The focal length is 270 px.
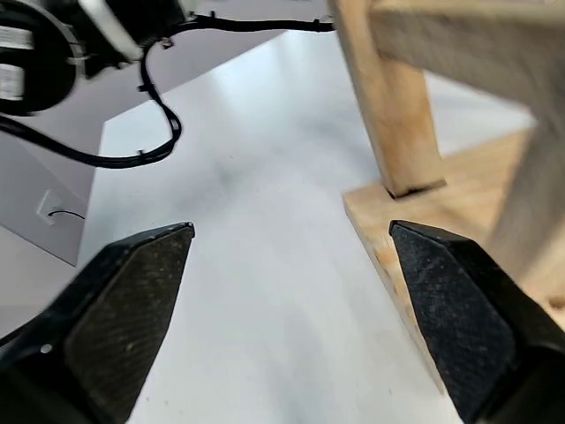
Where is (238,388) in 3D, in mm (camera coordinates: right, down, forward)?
(-29, 100, 161)

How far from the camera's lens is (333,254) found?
0.21m

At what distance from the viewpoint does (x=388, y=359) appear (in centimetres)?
14.8

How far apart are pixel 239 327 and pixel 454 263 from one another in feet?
0.52

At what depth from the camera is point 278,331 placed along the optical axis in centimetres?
17.8

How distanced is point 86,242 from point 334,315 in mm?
331

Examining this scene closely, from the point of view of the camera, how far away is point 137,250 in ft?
0.22

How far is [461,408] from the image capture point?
0.06 meters

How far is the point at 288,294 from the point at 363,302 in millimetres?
53

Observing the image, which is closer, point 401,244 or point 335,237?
point 401,244

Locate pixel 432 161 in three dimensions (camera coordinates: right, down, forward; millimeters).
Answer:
(104, -43, 193)

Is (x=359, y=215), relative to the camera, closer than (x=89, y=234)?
Yes

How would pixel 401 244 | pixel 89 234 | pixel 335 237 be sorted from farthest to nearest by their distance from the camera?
pixel 89 234, pixel 335 237, pixel 401 244

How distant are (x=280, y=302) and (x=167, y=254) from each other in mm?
125

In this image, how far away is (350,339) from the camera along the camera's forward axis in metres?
0.16

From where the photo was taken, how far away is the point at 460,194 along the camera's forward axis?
0.19 meters

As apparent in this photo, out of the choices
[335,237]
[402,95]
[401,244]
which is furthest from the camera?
[335,237]

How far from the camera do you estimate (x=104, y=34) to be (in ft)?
0.58

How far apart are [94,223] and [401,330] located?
1.290 ft

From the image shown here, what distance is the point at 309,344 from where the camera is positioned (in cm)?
16.6

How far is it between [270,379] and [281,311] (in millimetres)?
42

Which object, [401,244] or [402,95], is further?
[402,95]

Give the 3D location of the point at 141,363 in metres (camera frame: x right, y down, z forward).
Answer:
(-0.036, 0.035, 0.067)
